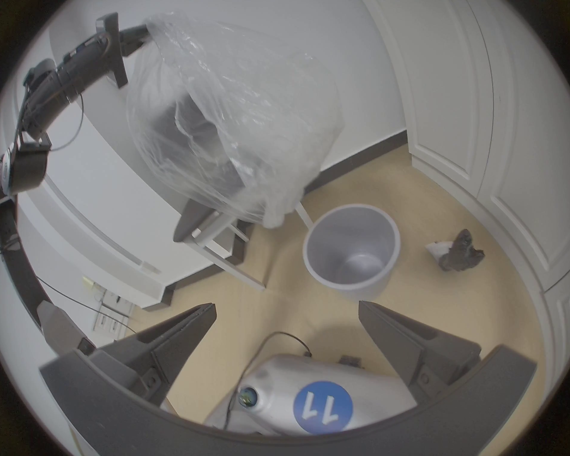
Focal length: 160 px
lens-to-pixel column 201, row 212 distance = 383 mm
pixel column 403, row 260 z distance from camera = 444 mm
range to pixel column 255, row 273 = 762 mm
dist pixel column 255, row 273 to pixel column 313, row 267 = 455 mm
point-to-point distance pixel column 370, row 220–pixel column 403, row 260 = 225 mm
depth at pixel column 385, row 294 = 418 mm
